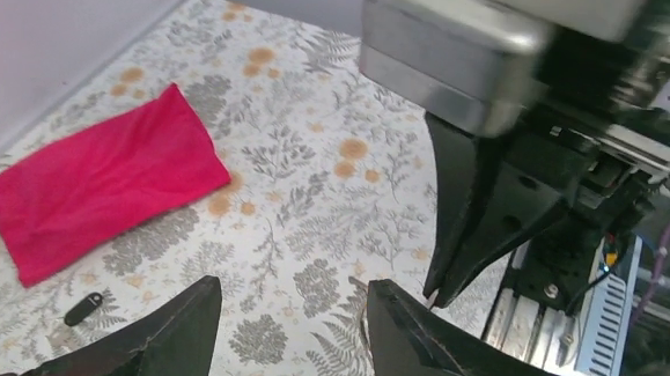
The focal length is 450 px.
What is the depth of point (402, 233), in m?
0.561
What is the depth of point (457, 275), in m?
0.208
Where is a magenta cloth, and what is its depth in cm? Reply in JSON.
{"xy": [144, 162], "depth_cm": 61.9}
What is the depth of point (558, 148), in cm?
13.2
